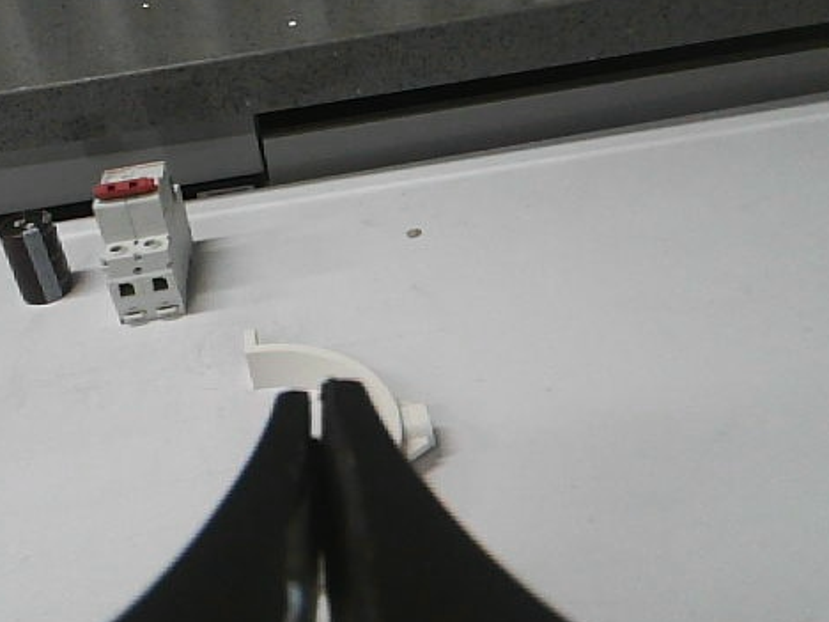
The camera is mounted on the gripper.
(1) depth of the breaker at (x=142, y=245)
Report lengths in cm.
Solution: Approximately 44.9 cm.
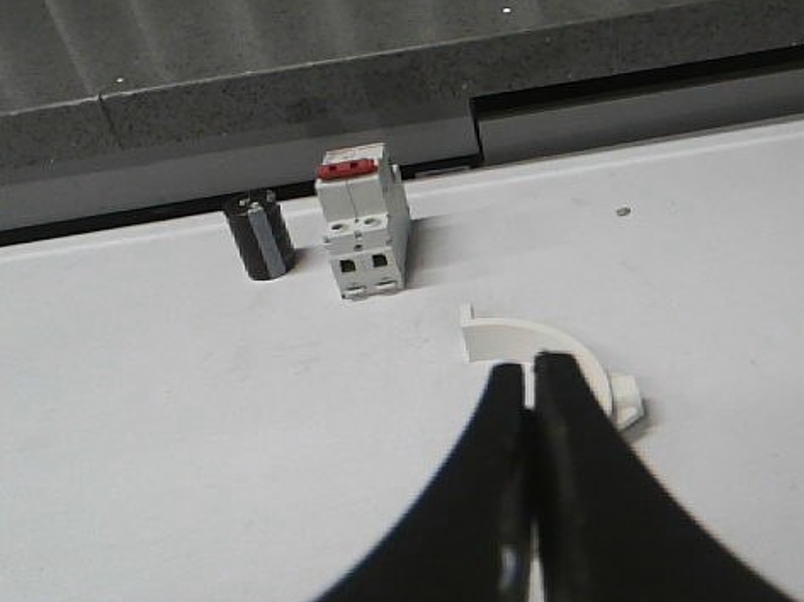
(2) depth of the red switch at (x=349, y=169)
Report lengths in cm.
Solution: Approximately 45.0 cm.
